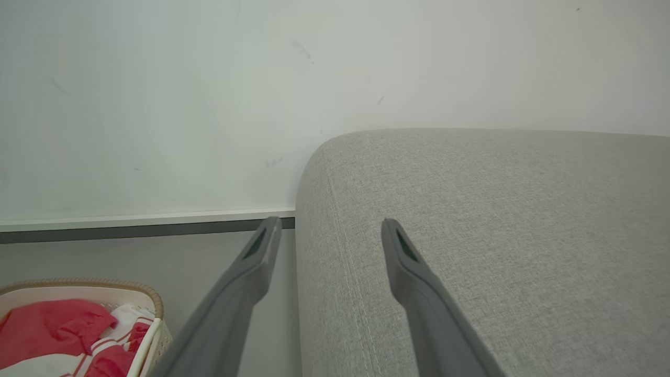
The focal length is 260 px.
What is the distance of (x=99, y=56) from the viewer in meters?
0.399

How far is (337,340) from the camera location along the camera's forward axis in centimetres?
19.2

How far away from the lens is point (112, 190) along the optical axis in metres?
0.553

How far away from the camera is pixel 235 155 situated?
1.798 ft

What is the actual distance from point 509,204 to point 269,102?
1.424 feet

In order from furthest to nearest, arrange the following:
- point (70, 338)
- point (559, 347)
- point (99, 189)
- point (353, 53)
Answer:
1. point (99, 189)
2. point (353, 53)
3. point (70, 338)
4. point (559, 347)

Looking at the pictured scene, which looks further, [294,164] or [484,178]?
[294,164]

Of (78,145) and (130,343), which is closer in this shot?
(130,343)

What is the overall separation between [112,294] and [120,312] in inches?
1.23

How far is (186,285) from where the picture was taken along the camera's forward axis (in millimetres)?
548

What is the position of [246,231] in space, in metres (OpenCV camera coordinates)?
(-0.231, 0.060, 0.676)

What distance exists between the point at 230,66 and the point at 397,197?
0.387m

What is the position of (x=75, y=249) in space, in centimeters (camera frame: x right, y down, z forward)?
(-62.5, 10.0, 59.0)

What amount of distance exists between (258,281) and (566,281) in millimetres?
217

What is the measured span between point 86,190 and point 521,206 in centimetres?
78.8

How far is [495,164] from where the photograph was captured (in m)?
0.298

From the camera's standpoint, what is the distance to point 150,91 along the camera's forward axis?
44.6 cm

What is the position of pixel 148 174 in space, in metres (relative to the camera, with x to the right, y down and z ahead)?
(-0.399, -0.074, 0.542)

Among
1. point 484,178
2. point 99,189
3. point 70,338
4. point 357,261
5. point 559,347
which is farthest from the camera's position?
point 99,189

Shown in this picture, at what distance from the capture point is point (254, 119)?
50.5 centimetres

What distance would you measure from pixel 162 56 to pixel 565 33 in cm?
75.8

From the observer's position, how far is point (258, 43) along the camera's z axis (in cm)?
42.6

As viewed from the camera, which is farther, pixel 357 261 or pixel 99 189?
pixel 99 189
